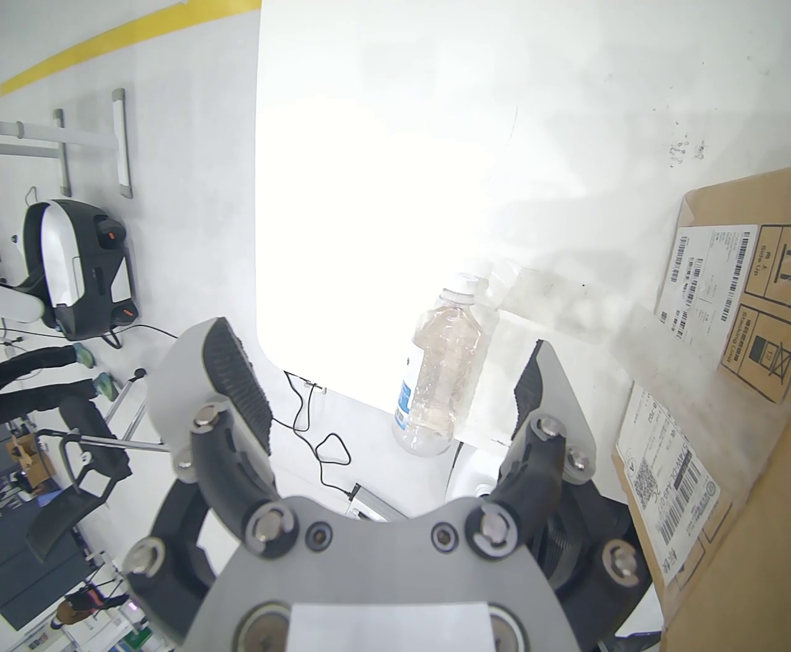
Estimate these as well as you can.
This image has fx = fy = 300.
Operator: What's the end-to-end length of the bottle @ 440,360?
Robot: 18.4 cm.
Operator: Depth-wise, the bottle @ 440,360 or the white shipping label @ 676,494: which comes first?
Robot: The white shipping label.
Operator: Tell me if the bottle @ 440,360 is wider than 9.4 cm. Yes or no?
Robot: No
